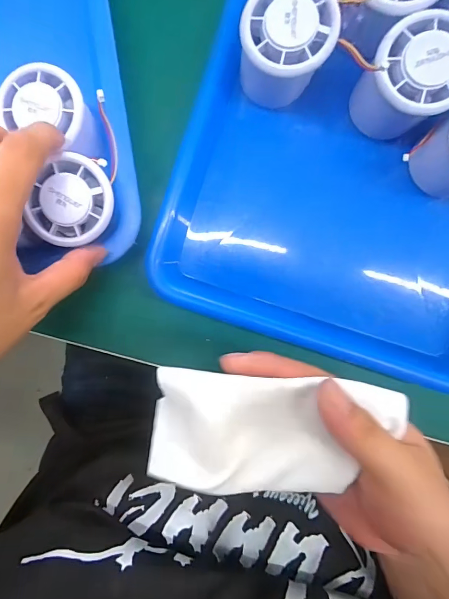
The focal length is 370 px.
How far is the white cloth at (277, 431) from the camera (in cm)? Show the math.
Endpoints: (153, 421), (402, 438)
Real span ≈ 13.8 cm
Apparent span = √((402 − 153)² + (438 − 421)²) = 250 px
Depth = focal length × real span ÷ apparent span = 370 × 13.8 ÷ 250 = 20.4 cm
